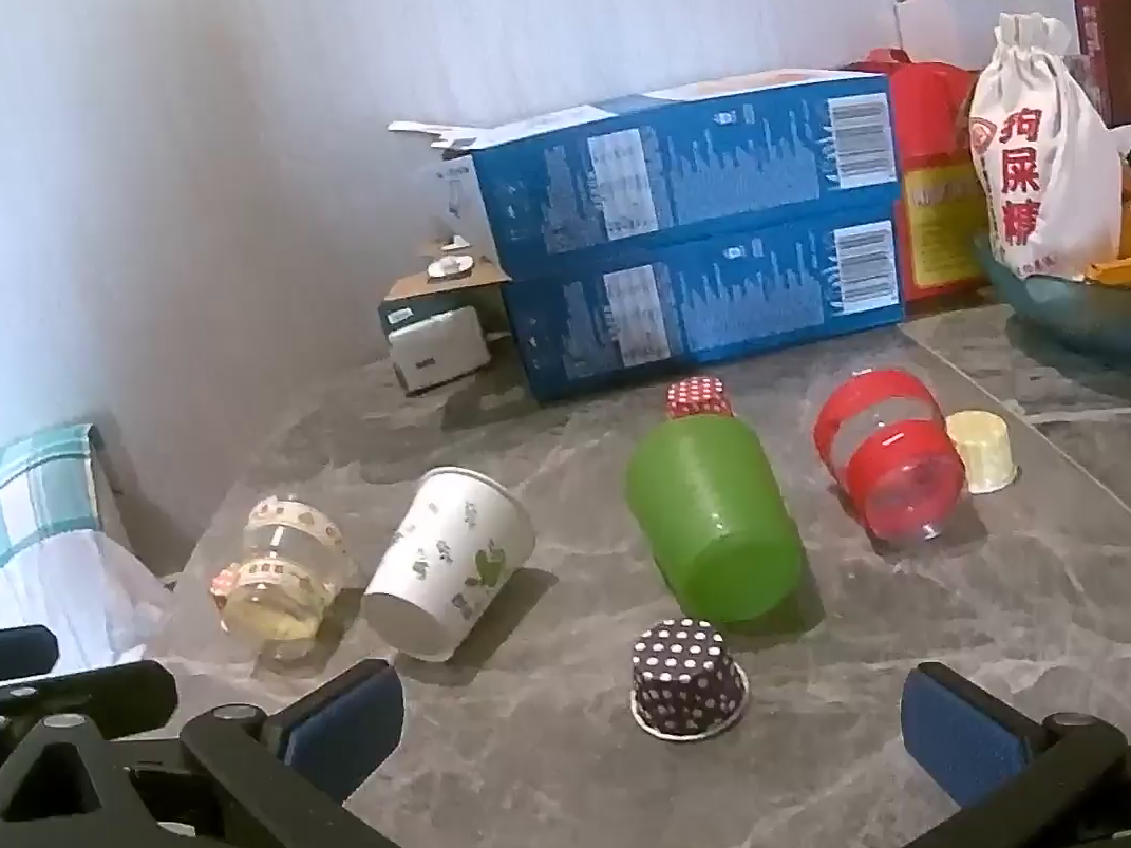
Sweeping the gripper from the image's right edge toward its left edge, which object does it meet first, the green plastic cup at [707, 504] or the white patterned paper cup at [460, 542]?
The green plastic cup.
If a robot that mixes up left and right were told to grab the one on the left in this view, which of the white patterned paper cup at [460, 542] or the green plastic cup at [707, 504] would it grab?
The green plastic cup.
